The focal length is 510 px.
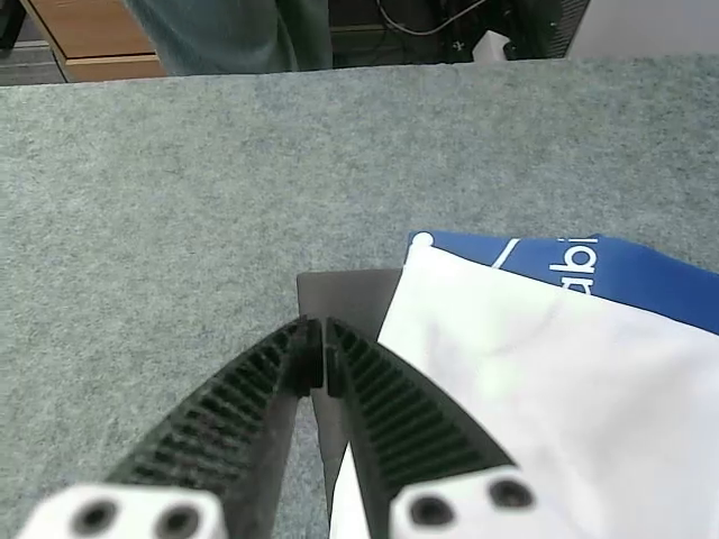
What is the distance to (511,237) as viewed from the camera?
0.322 metres

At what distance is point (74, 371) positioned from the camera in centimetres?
29.3

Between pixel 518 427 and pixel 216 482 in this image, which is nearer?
pixel 216 482

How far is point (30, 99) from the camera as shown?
390 mm

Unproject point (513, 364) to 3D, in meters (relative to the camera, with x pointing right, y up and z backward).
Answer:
(0.070, -0.044, -0.222)

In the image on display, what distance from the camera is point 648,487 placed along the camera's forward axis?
0.653 feet

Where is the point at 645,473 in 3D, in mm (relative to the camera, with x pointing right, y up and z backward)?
(115, -82, -201)

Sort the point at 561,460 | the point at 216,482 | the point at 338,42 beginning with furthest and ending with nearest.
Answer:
the point at 338,42
the point at 561,460
the point at 216,482

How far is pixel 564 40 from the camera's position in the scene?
1.100m

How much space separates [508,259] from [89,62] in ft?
4.147

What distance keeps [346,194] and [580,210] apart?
5.97 inches

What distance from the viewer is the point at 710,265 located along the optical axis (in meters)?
0.309

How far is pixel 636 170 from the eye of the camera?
0.344 m

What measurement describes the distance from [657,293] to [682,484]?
7.7 centimetres

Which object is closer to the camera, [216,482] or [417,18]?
[216,482]

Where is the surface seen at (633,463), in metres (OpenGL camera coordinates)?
(0.111, -0.079, -0.203)

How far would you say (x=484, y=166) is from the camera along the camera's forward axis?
0.349m

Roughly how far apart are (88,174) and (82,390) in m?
0.154

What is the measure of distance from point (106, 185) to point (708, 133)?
16.50 inches

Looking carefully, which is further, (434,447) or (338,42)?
(338,42)

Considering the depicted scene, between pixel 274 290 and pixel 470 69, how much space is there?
0.229 metres

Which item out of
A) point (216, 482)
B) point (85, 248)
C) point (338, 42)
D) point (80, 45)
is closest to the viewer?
point (216, 482)

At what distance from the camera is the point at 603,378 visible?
21.2 centimetres
